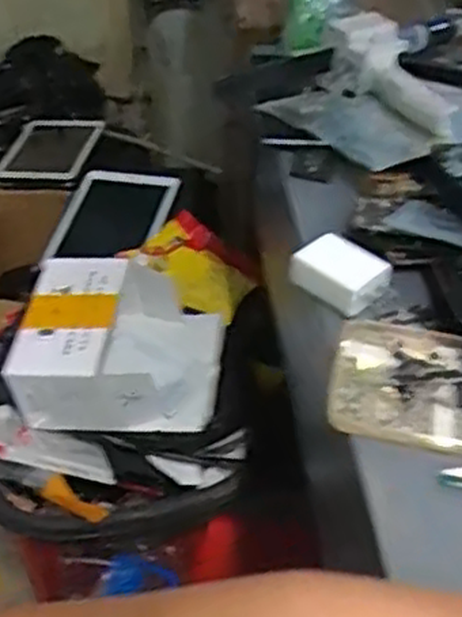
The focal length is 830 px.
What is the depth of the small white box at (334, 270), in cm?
54.7
